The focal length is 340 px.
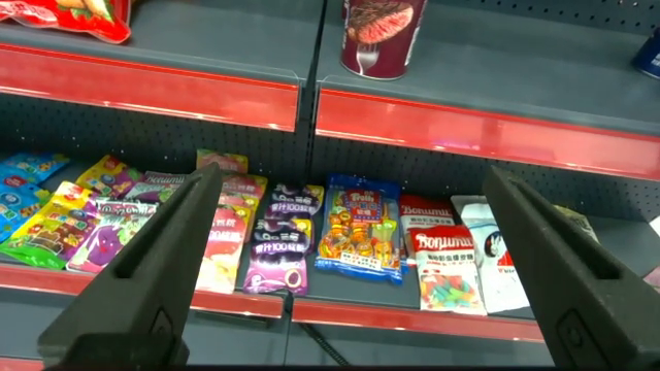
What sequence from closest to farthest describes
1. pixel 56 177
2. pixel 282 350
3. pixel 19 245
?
pixel 19 245 → pixel 56 177 → pixel 282 350

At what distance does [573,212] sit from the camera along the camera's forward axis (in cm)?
81.0

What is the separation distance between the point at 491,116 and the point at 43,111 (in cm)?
86.0

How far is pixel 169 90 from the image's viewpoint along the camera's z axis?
289 mm

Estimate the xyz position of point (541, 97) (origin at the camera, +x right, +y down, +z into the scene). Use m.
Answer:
(0.206, -0.092, 0.326)

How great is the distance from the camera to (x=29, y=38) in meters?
0.284

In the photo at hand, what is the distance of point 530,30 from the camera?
0.472 m

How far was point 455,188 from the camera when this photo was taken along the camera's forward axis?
2.582 feet

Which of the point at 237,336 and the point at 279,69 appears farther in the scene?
the point at 237,336

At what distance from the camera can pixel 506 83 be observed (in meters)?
0.337

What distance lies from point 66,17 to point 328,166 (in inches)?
20.47

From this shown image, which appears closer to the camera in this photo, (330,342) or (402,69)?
(402,69)

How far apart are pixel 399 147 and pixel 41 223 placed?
0.725 metres

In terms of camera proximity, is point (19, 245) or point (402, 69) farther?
point (19, 245)

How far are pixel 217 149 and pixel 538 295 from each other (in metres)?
0.731

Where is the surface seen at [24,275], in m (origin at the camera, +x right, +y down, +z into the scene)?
(-0.569, 0.156, 0.621)

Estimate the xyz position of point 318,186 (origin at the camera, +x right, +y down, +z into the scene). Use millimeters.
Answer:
(-26, -13, 745)

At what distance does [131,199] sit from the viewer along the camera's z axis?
67.8 cm

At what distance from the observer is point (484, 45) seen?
1.337 feet

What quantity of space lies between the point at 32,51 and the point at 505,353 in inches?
48.04

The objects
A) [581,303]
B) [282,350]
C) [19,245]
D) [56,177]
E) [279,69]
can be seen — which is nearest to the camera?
[581,303]

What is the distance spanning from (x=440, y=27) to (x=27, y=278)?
0.823 metres

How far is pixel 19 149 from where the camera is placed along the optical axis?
2.533ft
